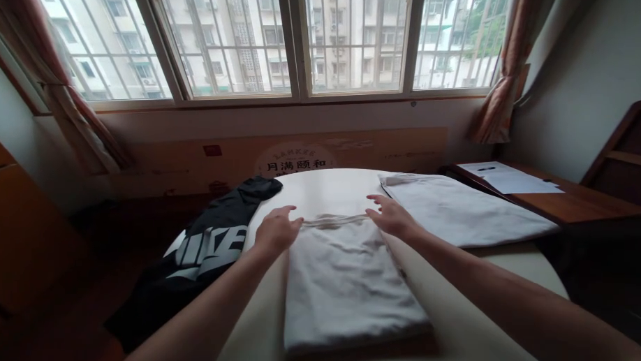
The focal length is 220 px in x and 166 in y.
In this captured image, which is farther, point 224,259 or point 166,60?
point 166,60

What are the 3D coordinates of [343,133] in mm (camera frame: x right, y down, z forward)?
(166, -453, 1572)

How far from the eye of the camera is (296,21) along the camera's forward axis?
107.6cm

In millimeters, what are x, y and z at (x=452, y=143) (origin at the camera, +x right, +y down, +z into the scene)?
(1022, -385, 1656)

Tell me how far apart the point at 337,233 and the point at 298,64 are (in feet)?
4.248

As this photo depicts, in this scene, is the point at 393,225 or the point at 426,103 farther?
the point at 426,103

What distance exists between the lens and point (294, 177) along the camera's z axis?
5.214ft

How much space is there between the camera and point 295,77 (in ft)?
4.174

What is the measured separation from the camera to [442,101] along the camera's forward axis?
1.485 metres

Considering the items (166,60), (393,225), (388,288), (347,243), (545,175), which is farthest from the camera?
(545,175)

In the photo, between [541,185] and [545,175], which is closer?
[541,185]

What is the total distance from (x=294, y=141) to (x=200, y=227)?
3.764 feet

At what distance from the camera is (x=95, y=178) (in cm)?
129.2

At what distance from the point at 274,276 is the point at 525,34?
197.9cm

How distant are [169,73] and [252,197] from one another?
1191mm

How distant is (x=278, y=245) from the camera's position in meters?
0.412

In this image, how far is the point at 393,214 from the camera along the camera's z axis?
46.1 centimetres

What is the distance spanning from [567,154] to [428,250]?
5.364 feet

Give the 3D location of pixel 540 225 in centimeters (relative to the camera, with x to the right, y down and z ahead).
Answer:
(46.9, 12.5, 48.5)

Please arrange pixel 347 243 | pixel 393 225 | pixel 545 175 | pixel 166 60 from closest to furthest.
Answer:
pixel 393 225, pixel 347 243, pixel 166 60, pixel 545 175

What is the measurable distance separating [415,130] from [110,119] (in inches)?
76.69

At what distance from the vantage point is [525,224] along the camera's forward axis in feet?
1.623

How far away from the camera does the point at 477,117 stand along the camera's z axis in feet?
5.160
